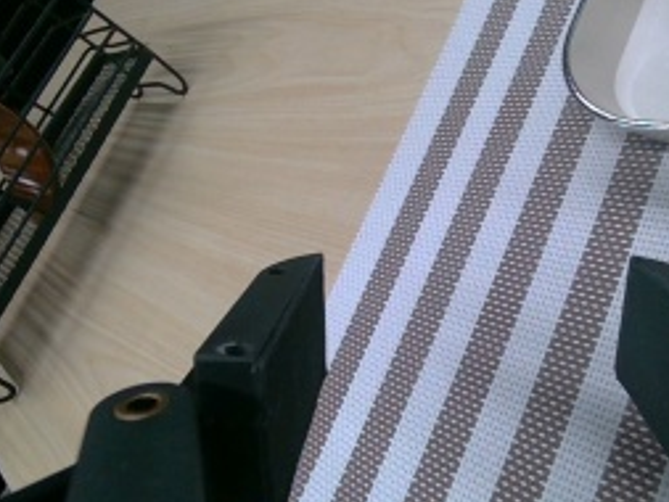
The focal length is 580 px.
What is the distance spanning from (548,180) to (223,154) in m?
0.180

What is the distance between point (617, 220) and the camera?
13.8 cm

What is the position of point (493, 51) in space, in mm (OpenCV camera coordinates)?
(55, -70, 195)

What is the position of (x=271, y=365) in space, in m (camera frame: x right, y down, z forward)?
(-0.008, 0.014, 0.074)

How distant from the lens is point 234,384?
7.1cm

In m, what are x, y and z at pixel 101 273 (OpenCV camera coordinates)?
(-0.123, 0.012, 0.328)

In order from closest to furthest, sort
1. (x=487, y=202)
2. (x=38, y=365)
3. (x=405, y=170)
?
(x=487, y=202) → (x=405, y=170) → (x=38, y=365)

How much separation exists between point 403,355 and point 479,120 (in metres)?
0.081

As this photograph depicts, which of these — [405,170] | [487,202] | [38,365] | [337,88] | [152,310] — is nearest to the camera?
[487,202]

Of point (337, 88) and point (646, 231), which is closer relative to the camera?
point (646, 231)

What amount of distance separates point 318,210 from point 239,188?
60mm

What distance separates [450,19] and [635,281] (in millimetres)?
161

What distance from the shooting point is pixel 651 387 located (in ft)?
0.269

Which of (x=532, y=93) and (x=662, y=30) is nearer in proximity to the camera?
(x=662, y=30)

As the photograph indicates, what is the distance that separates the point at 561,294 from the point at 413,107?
0.099 meters

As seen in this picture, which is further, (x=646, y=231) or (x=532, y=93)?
(x=532, y=93)

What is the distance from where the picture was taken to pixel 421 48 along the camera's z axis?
0.727 ft

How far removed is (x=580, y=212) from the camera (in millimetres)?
146

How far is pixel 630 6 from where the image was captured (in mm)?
153

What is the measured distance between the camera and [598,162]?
14.9 centimetres

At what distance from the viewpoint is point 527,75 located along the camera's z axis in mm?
180

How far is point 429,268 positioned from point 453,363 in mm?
32

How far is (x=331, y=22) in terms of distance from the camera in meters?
0.277
